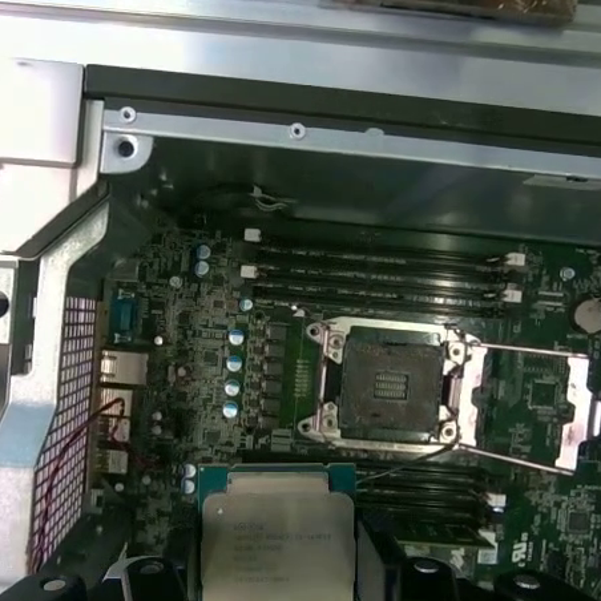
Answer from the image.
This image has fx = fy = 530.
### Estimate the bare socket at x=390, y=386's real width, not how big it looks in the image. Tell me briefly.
Probably around 6.8 centimetres.

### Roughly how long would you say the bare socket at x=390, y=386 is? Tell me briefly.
Approximately 14.1 centimetres.

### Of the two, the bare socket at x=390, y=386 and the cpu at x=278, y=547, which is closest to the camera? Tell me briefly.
The cpu, I think.

